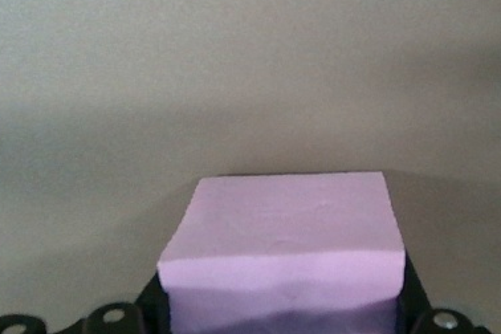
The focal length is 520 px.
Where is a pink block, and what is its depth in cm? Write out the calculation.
Position in the image: (282, 265)
Opposite edges: (165, 288), (400, 288)
Size in pixels = 400 - 165 = 235 px
True size ≈ 5.9 cm
Distance = focal length × true size / size in pixels = 520 × 5.9 / 235 = 13.1 cm
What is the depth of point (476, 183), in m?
0.183
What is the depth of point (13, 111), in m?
0.176
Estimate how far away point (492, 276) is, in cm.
18.9
